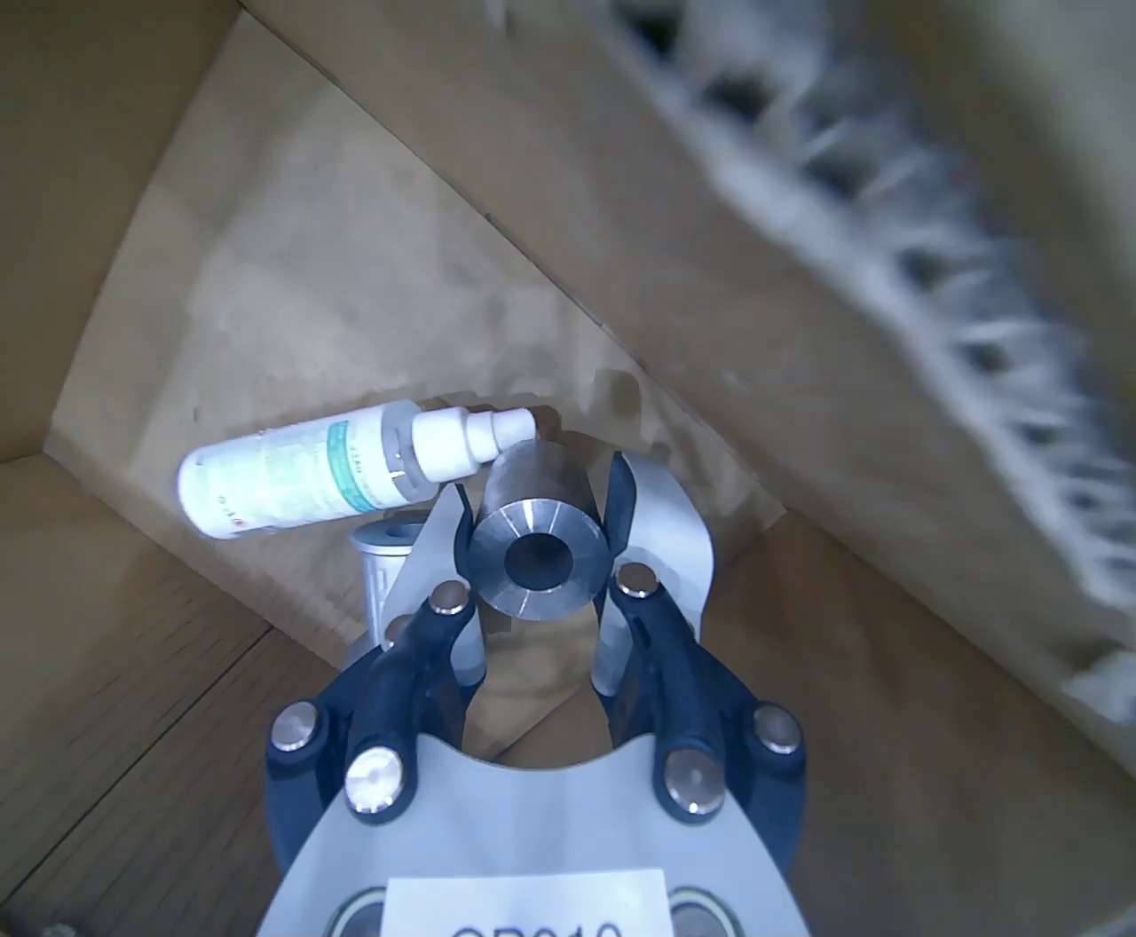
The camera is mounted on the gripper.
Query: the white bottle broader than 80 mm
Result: no
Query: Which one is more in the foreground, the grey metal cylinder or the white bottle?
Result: the grey metal cylinder
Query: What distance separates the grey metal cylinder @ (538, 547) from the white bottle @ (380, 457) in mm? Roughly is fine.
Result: 79 mm
